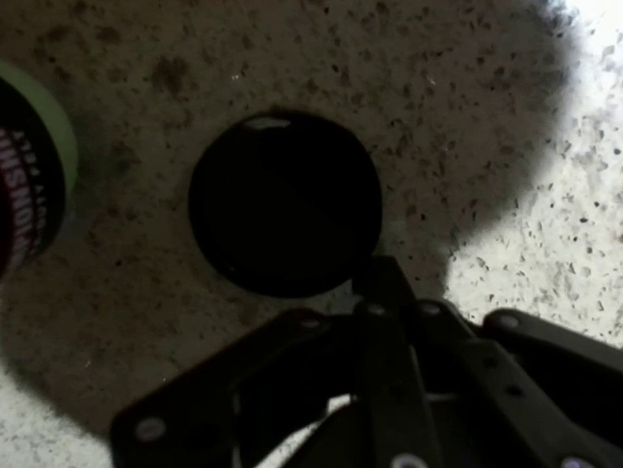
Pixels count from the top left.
- nearer to lens (the black lid seen at column 283, row 205 / the container seen at column 16, row 189): The container.
- the spot at pixel column 520, row 41 camera distance: 16.7 cm.
- 3D dist the black lid seen at column 283, row 205 to the container seen at column 16, row 189: 8.9 cm.
- distance the spot at pixel column 129, row 136 to the spot at pixel column 520, row 41: 14.8 cm.
- range to the spot at pixel column 459, row 113: 17.6 cm.
- depth of the spot at pixel column 195, row 21: 17.0 cm.
- the spot at pixel column 602, row 205 distance from viewpoint: 18.6 cm.
- the spot at pixel column 129, row 136 distance from viewpoint: 18.8 cm.
